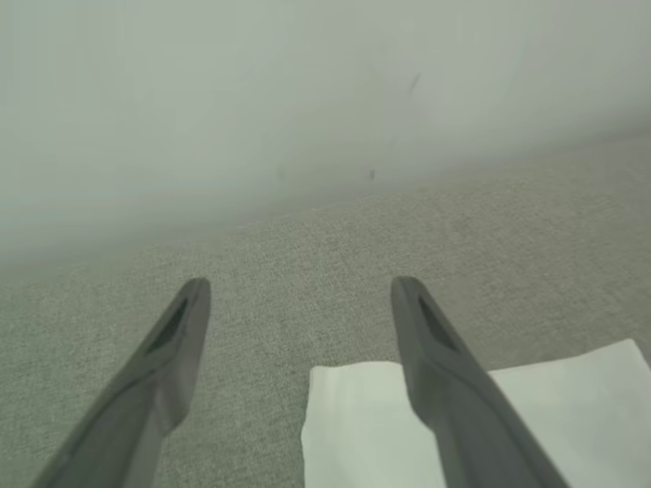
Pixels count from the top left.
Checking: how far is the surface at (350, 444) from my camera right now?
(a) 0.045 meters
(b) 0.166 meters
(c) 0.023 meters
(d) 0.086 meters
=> (b) 0.166 meters
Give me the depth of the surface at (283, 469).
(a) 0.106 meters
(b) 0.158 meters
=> (b) 0.158 meters
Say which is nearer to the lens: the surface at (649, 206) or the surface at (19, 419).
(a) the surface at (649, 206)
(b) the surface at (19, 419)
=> (b) the surface at (19, 419)
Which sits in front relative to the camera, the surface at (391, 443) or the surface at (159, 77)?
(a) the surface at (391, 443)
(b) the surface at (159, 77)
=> (a) the surface at (391, 443)
